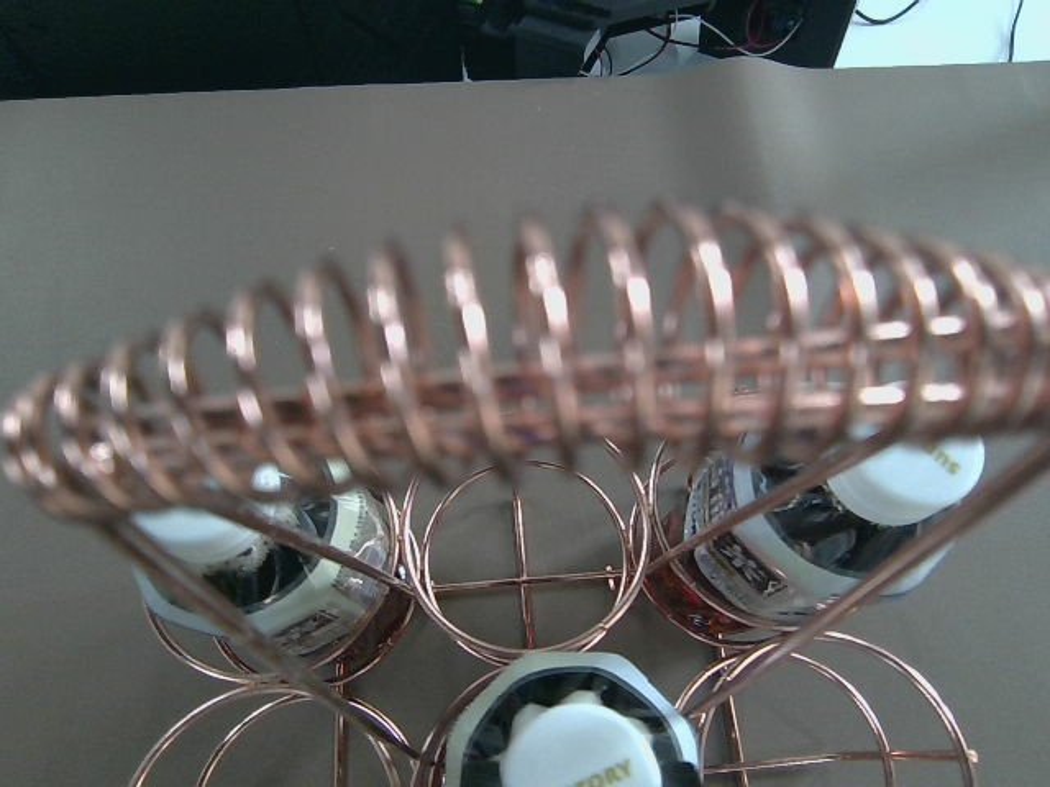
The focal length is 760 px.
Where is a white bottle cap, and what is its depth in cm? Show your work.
Pixel: (575, 746)
Opposite edges: (511, 739), (652, 739)
Span in the image = 652 - 511 = 141 px
Real span ≈ 2.9 cm
Distance = focal length · real span / span in the image = 760 · 2.9 / 141 = 15.6 cm
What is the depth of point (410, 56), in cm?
55.9
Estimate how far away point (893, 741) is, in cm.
34.3
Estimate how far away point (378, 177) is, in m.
0.466
